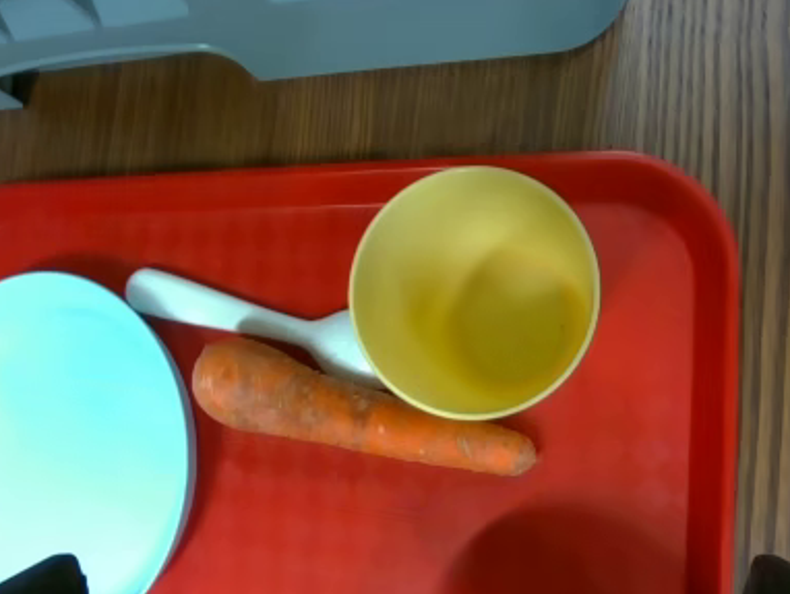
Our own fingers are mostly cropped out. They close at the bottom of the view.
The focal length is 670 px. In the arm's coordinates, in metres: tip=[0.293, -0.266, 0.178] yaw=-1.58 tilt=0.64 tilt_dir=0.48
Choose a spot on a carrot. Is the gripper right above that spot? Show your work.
Carrot: pixel (265, 394)
Going straight down, the gripper lands at: (571, 481)
Gap right in the image ~ -0.115 m
Gap up in the image ~ 0.034 m
Image right, in the arm's axes = (cos(yaw), sin(yaw)) = (cos(-1.58), sin(-1.58)) = (-0.009, -1.000)
Image up, in the arm's axes = (-sin(yaw), cos(yaw)) = (1.000, -0.009)
Move = gap right * image right + gap up * image up = -0.115 * (-0.009, -1.000) + 0.034 * (1.000, -0.009) = (0.035, 0.115) m
Goal = tip + move = (0.293, -0.266) + (0.035, 0.115) = (0.328, -0.151) m
Length of the move = sqrt(0.035**2 + 0.115**2) = 0.120 m
Lined up (within 0.02 m)? 0.120 >= 0.02, so no
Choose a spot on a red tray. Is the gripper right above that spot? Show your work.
Red tray: pixel (348, 545)
Going straight down, the gripper lands at: (571, 481)
Gap right in the image ~ -0.096 m
Gap up in the image ~ -0.031 m
Image right, in the arm's axes = (cos(yaw), sin(yaw)) = (cos(-1.58), sin(-1.58)) = (-0.009, -1.000)
Image up, in the arm's axes = (-sin(yaw), cos(yaw)) = (1.000, -0.009)
Move = gap right * image right + gap up * image up = -0.096 * (-0.009, -1.000) + (-0.031) * (1.000, -0.009) = (-0.030, 0.096) m
Goal = tip + move = (0.293, -0.266) + (-0.030, 0.096) = (0.263, -0.170) m
Length of the move = sqrt((-0.030)**2 + 0.096**2) = 0.101 m
Lined up (within 0.02 m)? 0.101 >= 0.02, so no
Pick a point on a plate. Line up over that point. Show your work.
Plate: pixel (44, 429)
Going straight down, the gripper lands at: (571, 481)
Gap right in the image ~ -0.263 m
Gap up in the image ~ 0.018 m
Image right, in the arm's axes = (cos(yaw), sin(yaw)) = (cos(-1.58), sin(-1.58)) = (-0.009, -1.000)
Image up, in the arm's axes = (-sin(yaw), cos(yaw)) = (1.000, -0.009)
Move = gap right * image right + gap up * image up = -0.263 * (-0.009, -1.000) + 0.018 * (1.000, -0.009) = (0.020, 0.263) m
Goal = tip + move = (0.293, -0.266) + (0.020, 0.263) = (0.313, -0.003) m
Length of the move = sqrt(0.020**2 + 0.263**2) = 0.264 m
Lined up to begin with (within 0.02 m)? 0.264 >= 0.02, so no
